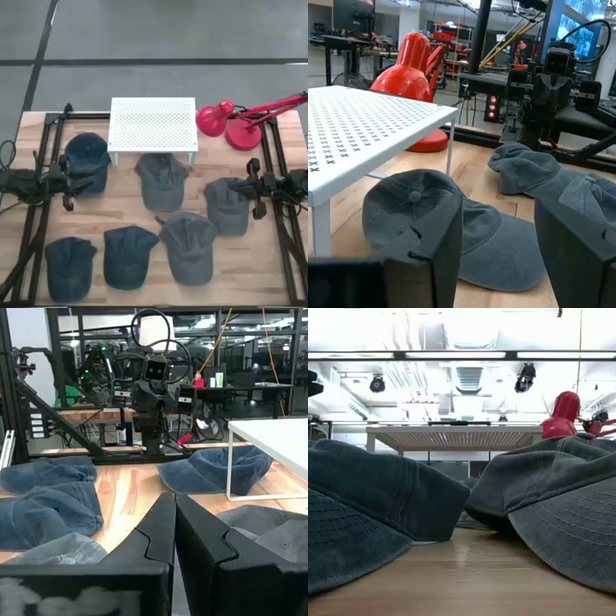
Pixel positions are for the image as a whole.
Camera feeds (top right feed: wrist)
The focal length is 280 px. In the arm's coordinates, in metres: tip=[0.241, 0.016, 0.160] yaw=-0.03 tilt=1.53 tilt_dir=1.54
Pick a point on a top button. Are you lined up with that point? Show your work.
Top button: at (415, 197)
Spot straight below the gripper: (483, 293)
Gap right in the image ~ -0.079 m
Gap up in the image ~ 0.258 m
Image right, in the arm's axes = (cos(yaw), sin(yaw)) = (cos(-0.03), sin(-0.03)) = (1.000, -0.030)
Image up, in the arm's axes = (-sin(yaw), cos(yaw)) = (0.030, 1.000)
Move = gap right * image right + gap up * image up = -0.079 * (1.000, -0.030) + 0.258 * (0.030, 1.000) = (-0.071, 0.260) m
Goal = tip + move = (0.241, 0.016) + (-0.071, 0.260) = (0.170, 0.276) m
Length of the move = sqrt((-0.071)**2 + 0.260**2) = 0.270 m
Lined up (within 0.02 m)? 0.270 >= 0.02, so no
